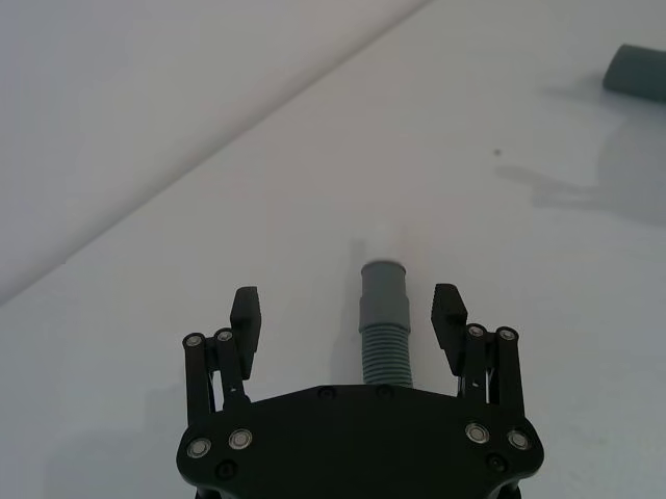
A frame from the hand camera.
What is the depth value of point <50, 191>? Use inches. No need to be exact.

Depth: 12 inches.

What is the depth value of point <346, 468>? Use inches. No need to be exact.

Depth: 4 inches.

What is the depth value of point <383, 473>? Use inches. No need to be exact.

Depth: 4 inches.

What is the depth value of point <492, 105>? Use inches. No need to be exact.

Depth: 14 inches.

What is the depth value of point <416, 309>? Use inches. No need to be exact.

Depth: 10 inches.

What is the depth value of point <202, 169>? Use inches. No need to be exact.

Depth: 14 inches.

